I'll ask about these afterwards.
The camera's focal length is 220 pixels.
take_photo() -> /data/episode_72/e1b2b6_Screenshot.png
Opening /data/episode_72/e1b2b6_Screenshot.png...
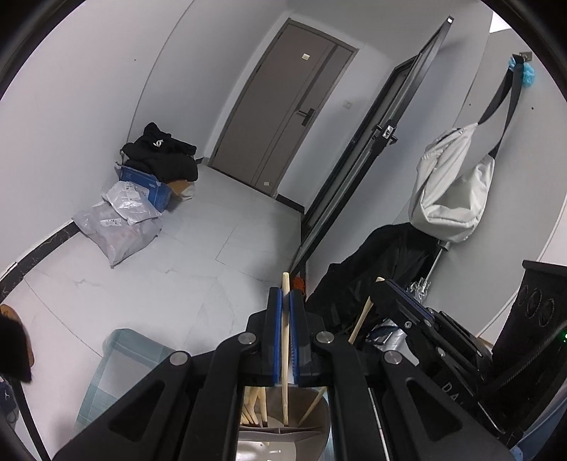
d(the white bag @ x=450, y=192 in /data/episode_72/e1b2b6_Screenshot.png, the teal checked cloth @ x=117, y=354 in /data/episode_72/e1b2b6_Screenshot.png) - 28.0 inches
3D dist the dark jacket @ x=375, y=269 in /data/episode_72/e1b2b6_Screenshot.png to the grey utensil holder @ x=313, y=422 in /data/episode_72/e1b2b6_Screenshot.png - 14.1 inches
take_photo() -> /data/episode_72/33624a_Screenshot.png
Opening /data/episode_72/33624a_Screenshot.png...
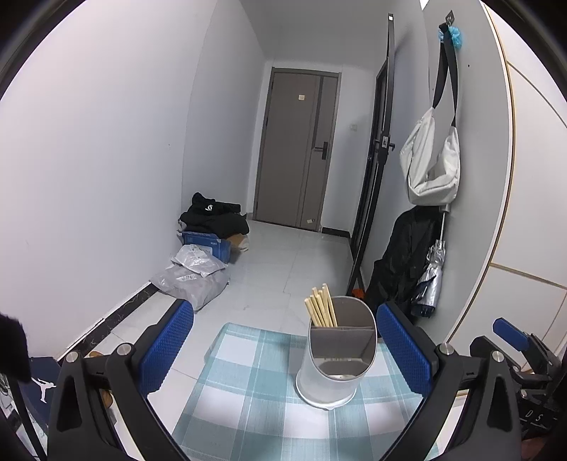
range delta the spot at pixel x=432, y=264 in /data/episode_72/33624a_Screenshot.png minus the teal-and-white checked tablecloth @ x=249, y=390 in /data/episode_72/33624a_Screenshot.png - 7.9 inches
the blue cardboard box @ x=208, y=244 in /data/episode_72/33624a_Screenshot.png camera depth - 54.0 inches
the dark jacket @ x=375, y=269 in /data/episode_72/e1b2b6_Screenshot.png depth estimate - 17.8 inches
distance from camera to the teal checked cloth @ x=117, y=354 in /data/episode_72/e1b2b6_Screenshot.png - 8.9 inches
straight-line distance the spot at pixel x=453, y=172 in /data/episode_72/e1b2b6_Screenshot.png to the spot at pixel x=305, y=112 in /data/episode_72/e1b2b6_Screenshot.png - 81.3 inches
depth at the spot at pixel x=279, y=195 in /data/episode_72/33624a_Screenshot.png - 105.8 inches
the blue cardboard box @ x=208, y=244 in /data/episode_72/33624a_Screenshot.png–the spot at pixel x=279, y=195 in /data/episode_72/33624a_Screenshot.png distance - 59.5 inches
